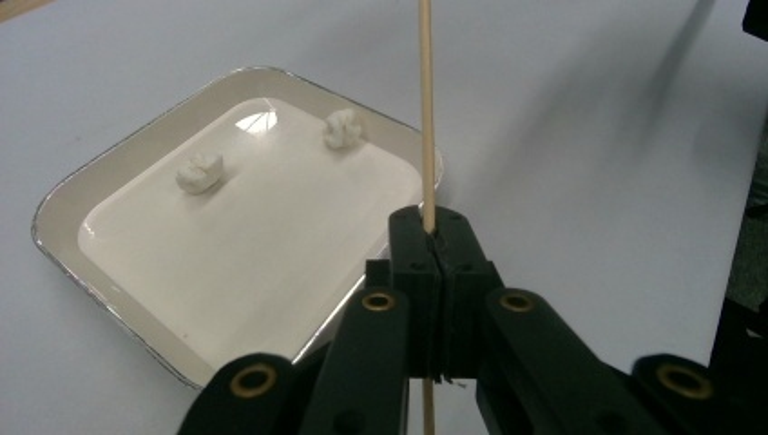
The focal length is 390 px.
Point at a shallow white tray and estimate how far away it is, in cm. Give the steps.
Position in the image: (221, 269)
Endpoints: (127, 325), (339, 96)
Apparent span = √((339 − 127)² + (325 − 96)²) = 312 px
Actual span ≈ 14.9 cm
Depth = focal length × actual span ÷ apparent span = 390 × 14.9 ÷ 312 = 18.6 cm
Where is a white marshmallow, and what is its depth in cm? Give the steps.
Position in the image: (201, 171)
Endpoints: (199, 154), (199, 193)
Apparent span = 193 − 154 = 39 px
Actual span ≈ 1.9 cm
Depth = focal length × actual span ÷ apparent span = 390 × 1.9 ÷ 39 = 19.0 cm
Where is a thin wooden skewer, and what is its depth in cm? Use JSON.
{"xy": [424, 218], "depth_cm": 9.7}
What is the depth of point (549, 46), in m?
0.278
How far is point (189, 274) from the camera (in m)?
0.174
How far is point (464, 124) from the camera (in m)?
0.231
